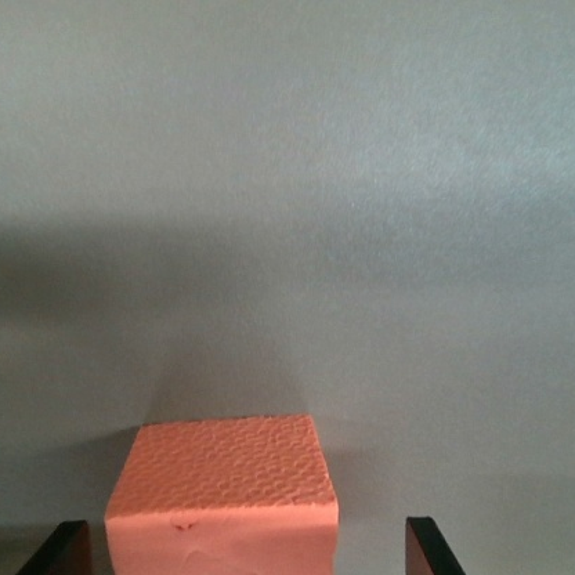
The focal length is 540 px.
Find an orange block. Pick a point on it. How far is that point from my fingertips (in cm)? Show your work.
Where the fingertips would meet: pixel (248, 528), depth ≈ 16.4 cm
Orange block: pixel (223, 512), depth ≈ 13.1 cm
Forward = object depth - fingertip depth = 13.1 - 16.4 = -3.3 cm
Right of the fingertips ≈ -0.4 cm
Down from the fingertips ≈ -1.6 cm
Total distance = sqrt(forward^2 + right^2 + down^2) = sqrt((-3.3)^2 + (-0.4)^2 + (-1.6)^2) = 3.7 cm
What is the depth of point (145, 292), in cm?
17.7
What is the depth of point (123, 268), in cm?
17.5
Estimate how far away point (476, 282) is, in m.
0.185
